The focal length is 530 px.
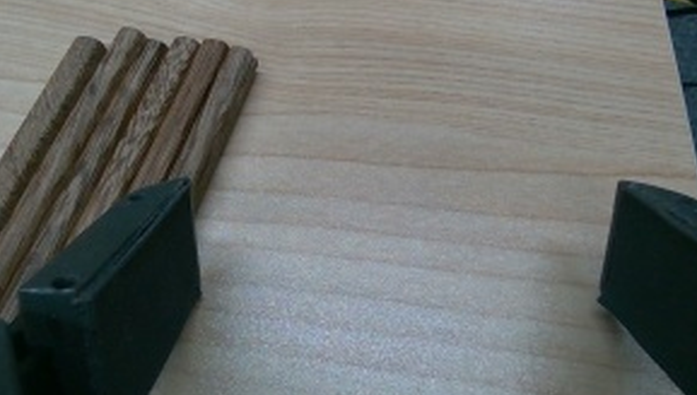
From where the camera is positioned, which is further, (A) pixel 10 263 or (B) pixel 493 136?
(B) pixel 493 136

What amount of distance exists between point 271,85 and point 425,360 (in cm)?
7.2

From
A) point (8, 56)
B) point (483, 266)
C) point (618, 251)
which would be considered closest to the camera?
point (618, 251)

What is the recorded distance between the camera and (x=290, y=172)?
11.7cm

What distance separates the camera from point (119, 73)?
0.392ft

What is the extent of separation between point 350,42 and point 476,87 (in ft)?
0.113

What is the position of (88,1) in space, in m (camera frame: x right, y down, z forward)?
(-0.070, -0.053, 0.139)

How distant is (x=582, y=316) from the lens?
0.104 meters

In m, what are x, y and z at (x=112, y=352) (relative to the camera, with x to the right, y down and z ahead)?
(-0.028, 0.019, 0.064)

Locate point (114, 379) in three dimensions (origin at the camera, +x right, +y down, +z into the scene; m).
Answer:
(-0.028, 0.022, 0.065)

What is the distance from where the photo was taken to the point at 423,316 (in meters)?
0.103

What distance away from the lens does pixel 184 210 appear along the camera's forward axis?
0.272 ft

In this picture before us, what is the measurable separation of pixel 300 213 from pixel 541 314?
0.174ft

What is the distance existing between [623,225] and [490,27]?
75 millimetres

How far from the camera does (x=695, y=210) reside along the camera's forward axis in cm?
7.6

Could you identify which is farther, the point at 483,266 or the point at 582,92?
the point at 582,92

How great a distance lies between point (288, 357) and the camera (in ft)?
0.325

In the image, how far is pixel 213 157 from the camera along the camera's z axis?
0.113 meters

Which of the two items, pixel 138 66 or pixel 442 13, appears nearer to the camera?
pixel 138 66

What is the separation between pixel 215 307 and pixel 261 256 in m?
0.013

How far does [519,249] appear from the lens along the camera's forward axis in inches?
4.33

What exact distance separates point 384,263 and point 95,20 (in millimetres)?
99

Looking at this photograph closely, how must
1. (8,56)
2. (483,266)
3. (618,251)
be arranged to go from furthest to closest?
(8,56) → (483,266) → (618,251)
